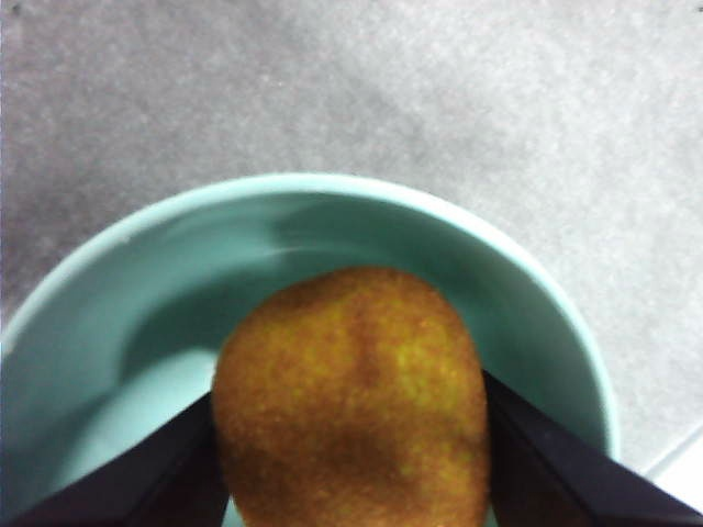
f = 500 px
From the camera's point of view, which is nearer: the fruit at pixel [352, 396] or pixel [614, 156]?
fruit at pixel [352, 396]

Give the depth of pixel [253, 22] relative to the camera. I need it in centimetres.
13.0

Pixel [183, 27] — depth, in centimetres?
12.9

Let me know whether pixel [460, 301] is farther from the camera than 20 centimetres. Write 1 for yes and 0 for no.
0

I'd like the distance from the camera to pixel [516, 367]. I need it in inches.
5.0

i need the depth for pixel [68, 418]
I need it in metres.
0.103

